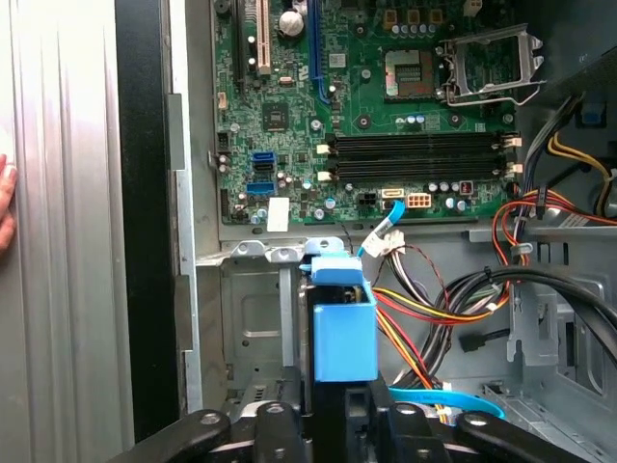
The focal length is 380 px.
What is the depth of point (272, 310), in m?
0.325
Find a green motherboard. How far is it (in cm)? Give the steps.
Position in the image: (350, 69)
Endpoints: (217, 112), (513, 109)
Span in pixels = √((513 − 217)² + (112 − 109)²) = 296 px
Actual span ≈ 24.0 cm
Depth = focal length × actual span / span in pixels = 380 × 24.0 / 296 = 30.8 cm
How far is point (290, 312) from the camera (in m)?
0.172
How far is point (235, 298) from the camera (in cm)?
32.4
